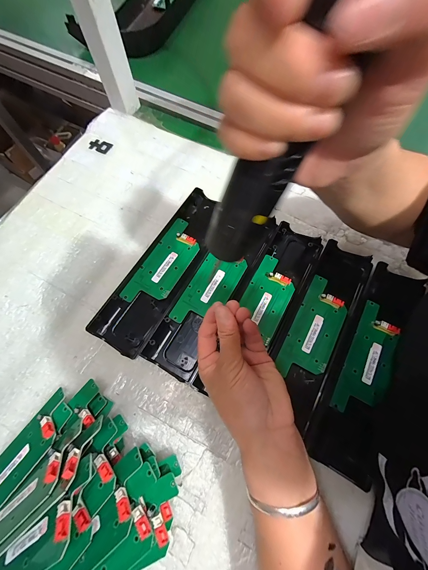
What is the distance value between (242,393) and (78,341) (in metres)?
0.222

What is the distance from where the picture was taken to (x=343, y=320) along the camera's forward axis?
300 millimetres

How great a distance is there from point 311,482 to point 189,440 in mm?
127

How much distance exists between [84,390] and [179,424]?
11.1cm

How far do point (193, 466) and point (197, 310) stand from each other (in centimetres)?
16.6

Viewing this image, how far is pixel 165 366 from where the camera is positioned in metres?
0.287

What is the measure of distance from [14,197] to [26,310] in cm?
137.2

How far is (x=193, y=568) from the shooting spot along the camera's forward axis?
224 mm

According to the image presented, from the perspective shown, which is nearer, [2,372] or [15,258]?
[2,372]

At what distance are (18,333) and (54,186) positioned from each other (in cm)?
23.6

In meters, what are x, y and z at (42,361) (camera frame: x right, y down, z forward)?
(-0.210, 0.093, 0.296)

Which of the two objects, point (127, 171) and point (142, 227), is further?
point (127, 171)

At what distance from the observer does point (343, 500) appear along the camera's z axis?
24.5 centimetres

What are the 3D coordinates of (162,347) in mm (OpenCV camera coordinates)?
(-63, 77, 296)

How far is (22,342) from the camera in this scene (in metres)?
0.304

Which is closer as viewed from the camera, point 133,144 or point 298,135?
point 298,135

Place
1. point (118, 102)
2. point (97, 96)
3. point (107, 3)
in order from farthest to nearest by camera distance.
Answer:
point (97, 96) > point (118, 102) > point (107, 3)

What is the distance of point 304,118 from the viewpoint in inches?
3.75

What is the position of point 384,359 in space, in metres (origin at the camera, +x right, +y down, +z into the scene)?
(0.199, 0.087, 0.282)

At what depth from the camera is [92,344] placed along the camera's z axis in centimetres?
30.0

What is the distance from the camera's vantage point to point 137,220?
0.367m

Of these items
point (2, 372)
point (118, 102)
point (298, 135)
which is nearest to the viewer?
point (298, 135)

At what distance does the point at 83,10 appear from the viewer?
0.331 meters
